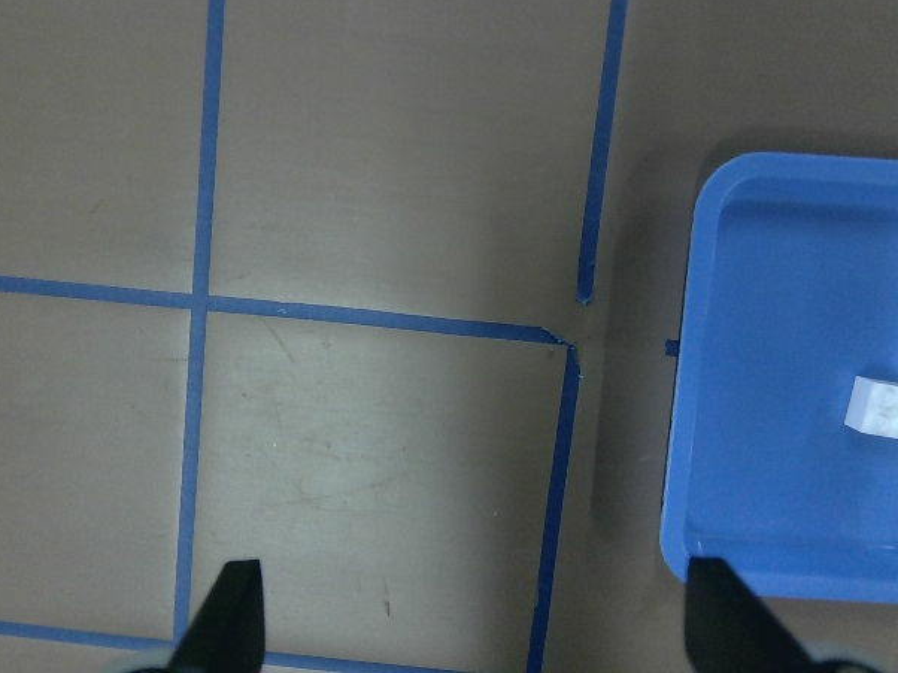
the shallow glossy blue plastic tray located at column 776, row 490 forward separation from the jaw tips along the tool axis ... 27.8 cm
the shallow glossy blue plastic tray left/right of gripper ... right
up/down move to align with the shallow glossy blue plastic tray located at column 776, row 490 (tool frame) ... down 8.4 cm
